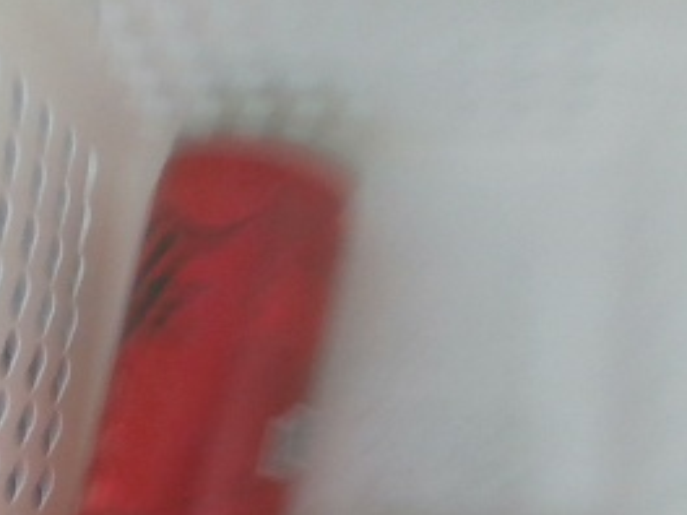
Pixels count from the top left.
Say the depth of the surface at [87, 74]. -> It's about 12.5 inches away.
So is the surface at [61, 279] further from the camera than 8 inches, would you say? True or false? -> True.
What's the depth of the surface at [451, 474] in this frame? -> Roughly 12.4 inches.
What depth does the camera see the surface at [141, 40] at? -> 12.4 inches or so.
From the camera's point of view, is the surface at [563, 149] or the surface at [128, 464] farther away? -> The surface at [563, 149] sits farther back.
